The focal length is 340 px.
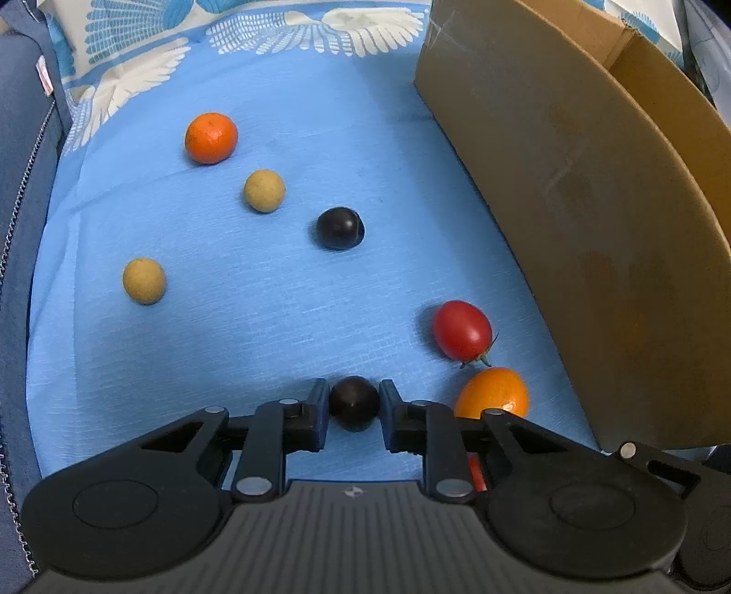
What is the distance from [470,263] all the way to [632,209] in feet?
0.363

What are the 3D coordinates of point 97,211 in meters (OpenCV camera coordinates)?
(-0.202, -0.074, 0.201)

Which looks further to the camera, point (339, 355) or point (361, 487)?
point (339, 355)

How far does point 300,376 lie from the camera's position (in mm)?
174

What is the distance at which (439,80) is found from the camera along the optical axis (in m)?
0.224

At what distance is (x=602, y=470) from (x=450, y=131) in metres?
0.252

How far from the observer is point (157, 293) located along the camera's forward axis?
6.93 inches

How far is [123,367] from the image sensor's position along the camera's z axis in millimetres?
166

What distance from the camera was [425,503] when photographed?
56 mm

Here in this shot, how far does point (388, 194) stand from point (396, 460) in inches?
6.50

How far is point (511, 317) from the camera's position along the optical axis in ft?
0.644

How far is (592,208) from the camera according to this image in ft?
0.443

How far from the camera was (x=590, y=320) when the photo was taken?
157 millimetres

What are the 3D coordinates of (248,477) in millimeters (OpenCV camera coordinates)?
(-23, 37, 63)

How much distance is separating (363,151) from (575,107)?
152 mm

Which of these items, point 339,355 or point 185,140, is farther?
point 185,140

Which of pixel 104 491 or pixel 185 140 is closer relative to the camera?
pixel 104 491
